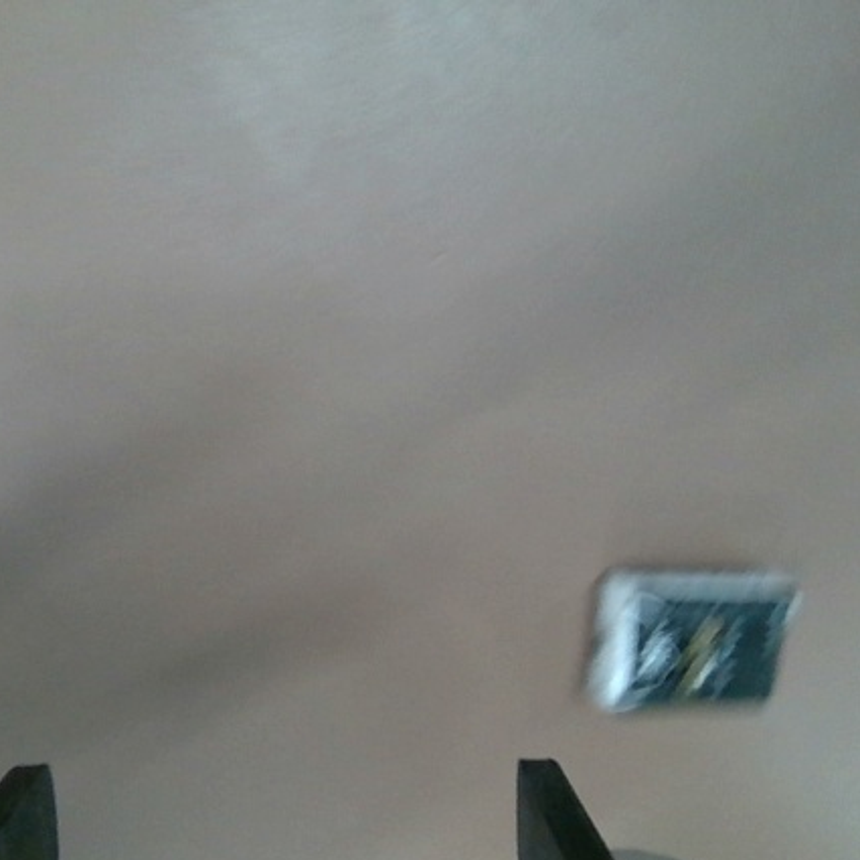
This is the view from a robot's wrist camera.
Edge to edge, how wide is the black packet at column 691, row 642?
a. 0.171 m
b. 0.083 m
b.
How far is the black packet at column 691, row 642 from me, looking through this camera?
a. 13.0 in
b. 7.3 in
a.
